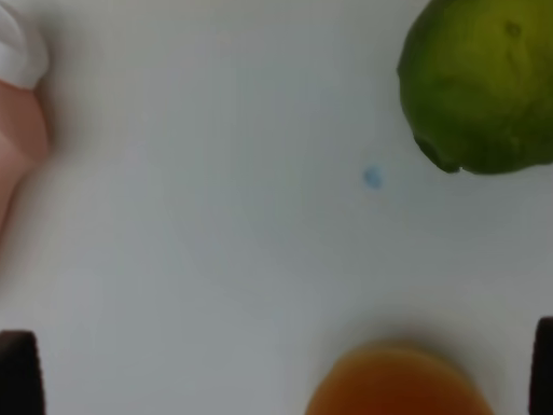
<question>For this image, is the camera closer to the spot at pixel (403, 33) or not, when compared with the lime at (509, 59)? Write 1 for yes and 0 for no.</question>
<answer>0</answer>
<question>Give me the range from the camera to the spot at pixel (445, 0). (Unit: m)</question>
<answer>About 0.199 m</answer>
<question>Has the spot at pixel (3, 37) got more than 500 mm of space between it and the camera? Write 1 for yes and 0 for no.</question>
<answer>0</answer>
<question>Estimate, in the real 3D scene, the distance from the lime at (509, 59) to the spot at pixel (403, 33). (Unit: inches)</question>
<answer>About 2.6 in</answer>
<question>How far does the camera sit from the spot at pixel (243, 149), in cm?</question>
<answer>About 25.3 cm</answer>
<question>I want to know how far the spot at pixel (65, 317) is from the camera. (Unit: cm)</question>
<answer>About 27.0 cm</answer>
